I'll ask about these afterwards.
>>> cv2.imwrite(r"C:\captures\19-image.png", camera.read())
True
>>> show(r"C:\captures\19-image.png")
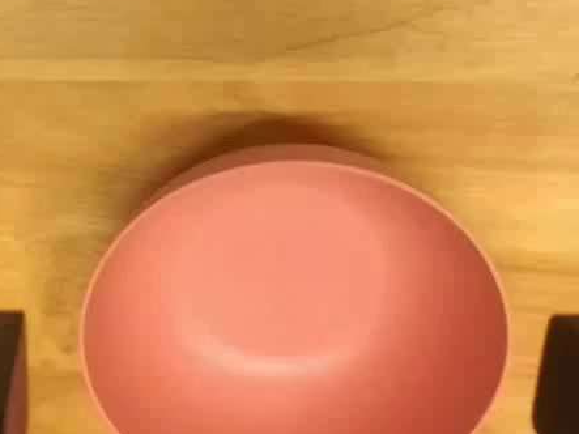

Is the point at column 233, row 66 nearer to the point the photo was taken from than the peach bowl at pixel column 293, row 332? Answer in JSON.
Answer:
{"estimate": true}
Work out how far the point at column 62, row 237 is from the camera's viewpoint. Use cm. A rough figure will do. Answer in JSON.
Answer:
{"estimate_cm": 43}
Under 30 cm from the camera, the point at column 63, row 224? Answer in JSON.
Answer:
{"estimate": false}
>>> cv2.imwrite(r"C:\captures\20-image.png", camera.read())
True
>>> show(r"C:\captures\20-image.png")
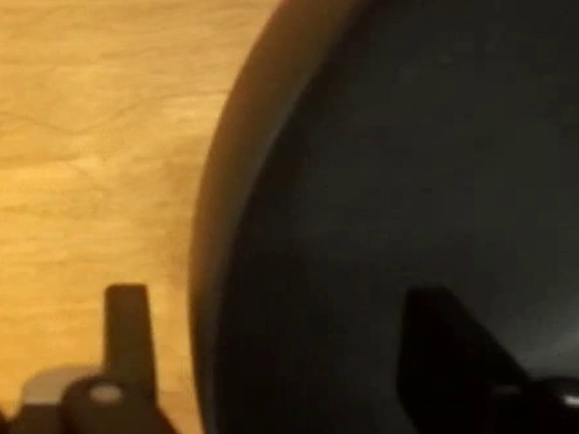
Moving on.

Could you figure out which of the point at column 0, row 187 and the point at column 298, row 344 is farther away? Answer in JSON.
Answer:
{"estimate": "point at column 0, row 187"}
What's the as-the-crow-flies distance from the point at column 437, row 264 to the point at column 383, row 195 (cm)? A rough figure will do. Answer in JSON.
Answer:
{"estimate_cm": 2}
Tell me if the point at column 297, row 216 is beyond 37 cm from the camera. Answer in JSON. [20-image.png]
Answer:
{"estimate": false}
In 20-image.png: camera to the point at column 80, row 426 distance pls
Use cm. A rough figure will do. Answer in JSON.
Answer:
{"estimate_cm": 11}
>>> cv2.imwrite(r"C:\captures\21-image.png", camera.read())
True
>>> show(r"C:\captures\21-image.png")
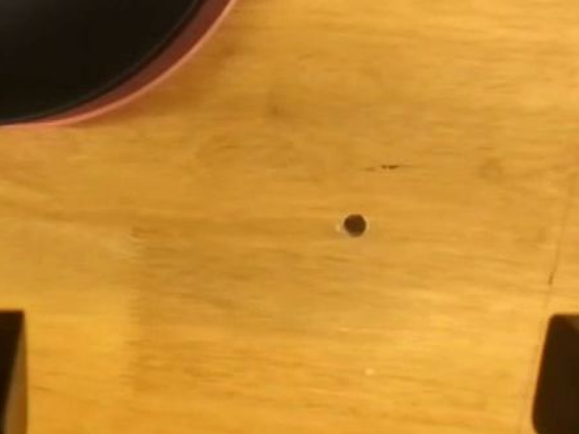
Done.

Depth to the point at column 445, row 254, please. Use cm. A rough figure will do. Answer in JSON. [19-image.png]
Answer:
{"estimate_cm": 43}
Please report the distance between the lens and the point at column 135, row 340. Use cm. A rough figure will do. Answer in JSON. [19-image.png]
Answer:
{"estimate_cm": 44}
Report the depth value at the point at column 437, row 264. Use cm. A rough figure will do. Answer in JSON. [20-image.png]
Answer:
{"estimate_cm": 23}
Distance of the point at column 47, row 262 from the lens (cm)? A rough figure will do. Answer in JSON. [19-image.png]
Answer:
{"estimate_cm": 44}
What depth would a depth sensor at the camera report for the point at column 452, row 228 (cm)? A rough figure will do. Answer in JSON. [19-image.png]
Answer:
{"estimate_cm": 40}
